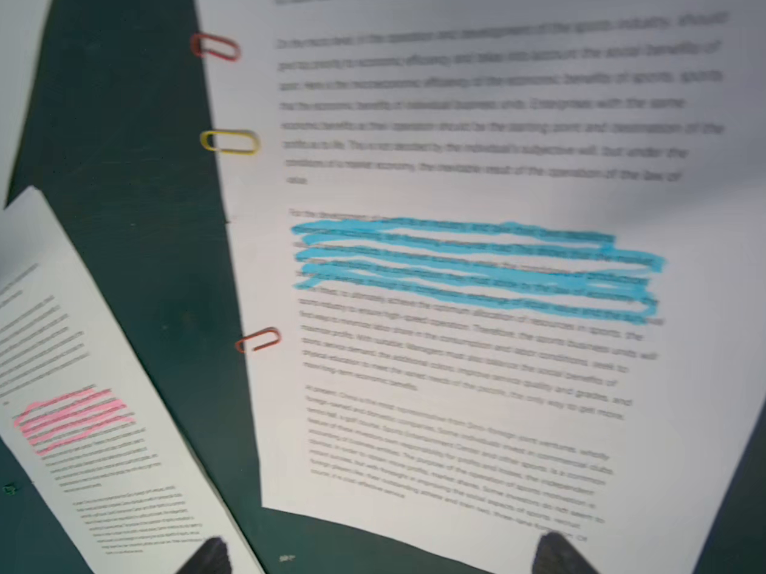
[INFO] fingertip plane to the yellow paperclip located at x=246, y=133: 12.6cm
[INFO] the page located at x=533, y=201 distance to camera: 14.5cm
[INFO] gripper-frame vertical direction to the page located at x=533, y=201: up
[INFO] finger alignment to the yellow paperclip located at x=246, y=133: 5.6cm left, 8.0cm up
